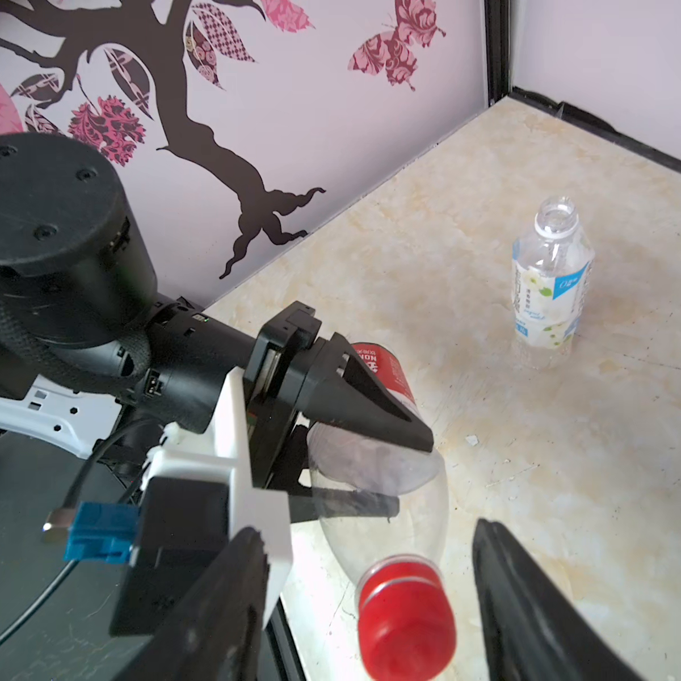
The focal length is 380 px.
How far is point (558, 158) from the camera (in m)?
0.603
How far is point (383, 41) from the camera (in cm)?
61.8
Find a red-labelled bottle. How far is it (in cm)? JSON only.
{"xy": [392, 577], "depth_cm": 12.7}
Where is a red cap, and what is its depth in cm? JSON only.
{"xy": [407, 620], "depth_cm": 11.6}
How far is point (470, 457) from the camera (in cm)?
42.0
